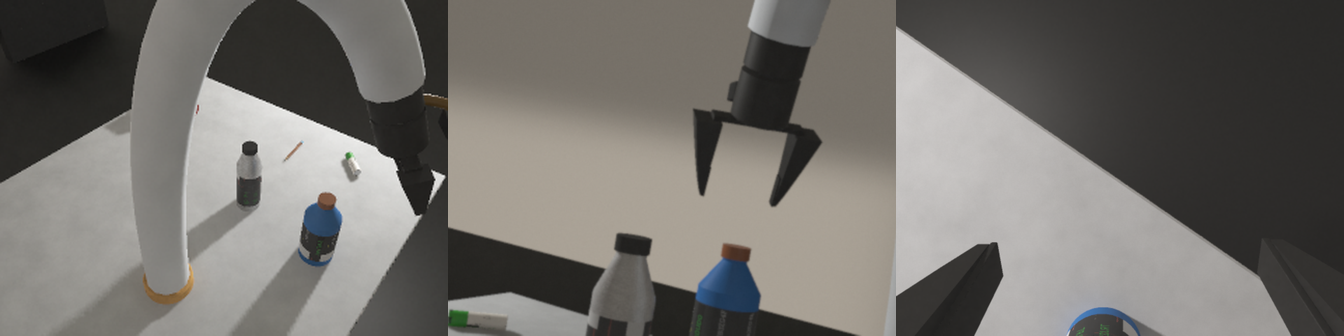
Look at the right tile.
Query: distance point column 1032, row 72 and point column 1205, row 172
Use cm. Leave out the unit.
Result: 59.8
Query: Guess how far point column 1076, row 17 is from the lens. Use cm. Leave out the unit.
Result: 106.9
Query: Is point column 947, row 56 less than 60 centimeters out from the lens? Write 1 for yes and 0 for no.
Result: 0
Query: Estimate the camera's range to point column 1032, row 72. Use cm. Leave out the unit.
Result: 106.8
